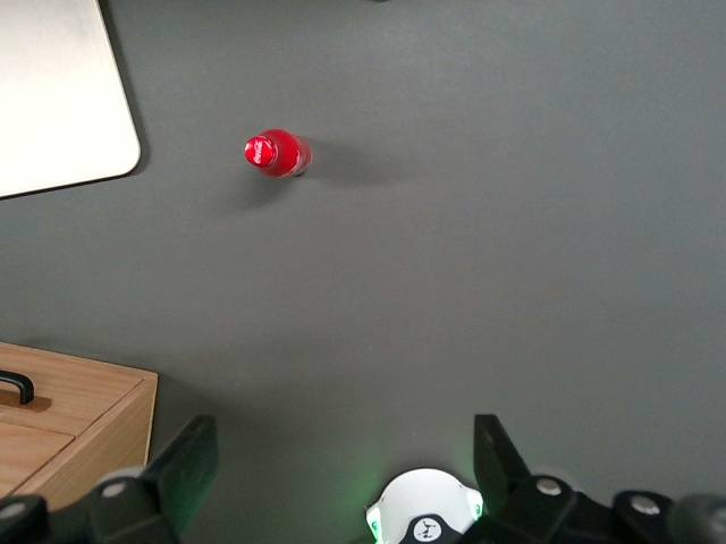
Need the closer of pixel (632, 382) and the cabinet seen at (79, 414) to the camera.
The cabinet seen at (79, 414)
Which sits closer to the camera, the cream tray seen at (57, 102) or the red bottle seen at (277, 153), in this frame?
The red bottle
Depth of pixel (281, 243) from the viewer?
Approx. 61.2 cm
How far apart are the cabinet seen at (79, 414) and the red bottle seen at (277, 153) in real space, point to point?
Approx. 40.9 cm
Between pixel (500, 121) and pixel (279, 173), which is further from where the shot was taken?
Pixel (500, 121)
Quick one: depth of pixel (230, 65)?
Approx. 55.9 cm
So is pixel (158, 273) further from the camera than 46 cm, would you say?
Yes
